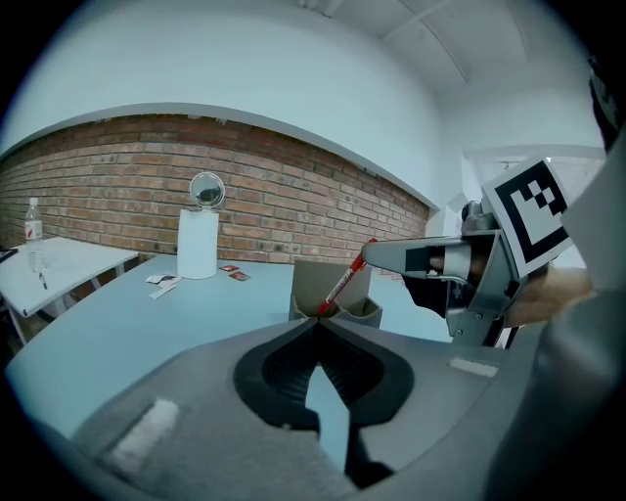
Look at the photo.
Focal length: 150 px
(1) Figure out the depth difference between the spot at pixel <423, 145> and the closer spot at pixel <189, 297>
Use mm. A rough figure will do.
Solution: 655 millimeters
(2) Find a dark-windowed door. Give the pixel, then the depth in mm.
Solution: There isn't a dark-windowed door in this view.
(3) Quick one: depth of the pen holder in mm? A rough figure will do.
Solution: 240 millimeters
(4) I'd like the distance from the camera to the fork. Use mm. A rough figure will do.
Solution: I can't find the fork in this picture.
